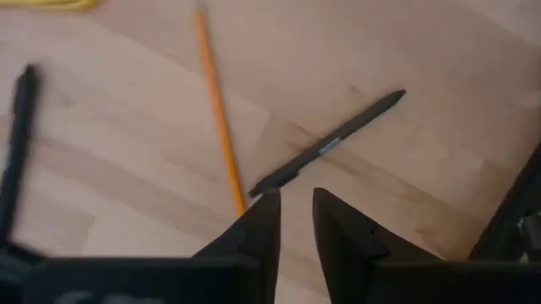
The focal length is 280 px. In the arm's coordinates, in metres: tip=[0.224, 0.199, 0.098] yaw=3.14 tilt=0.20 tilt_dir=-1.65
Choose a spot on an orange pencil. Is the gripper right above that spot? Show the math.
Orange pencil: pixel (221, 127)
Where the gripper would land: (280, 153)
Offset right in the image ≈ -0.045 m
Offset up in the image ≈ 0.021 m
Image right, in the arm's axes = (cos(yaw), sin(yaw)) = (cos(3.14), sin(3.14)) = (-1.000, 0.002)
Image up, in the arm's axes = (-sin(yaw), cos(yaw)) = (-0.002, -1.000)
Move = offset right × image right + offset up × image up = -0.045 × (-1.000, 0.002) + 0.021 × (-0.002, -1.000) = (0.045, -0.021) m
New position = tip + move = (0.224, 0.199) + (0.045, -0.021) = (0.269, 0.178) m
Length of the move = √(0.045² + (-0.021)²) = 0.050 m
Lined up (within 0.02 m)? 0.050 ≥ 0.02, so no
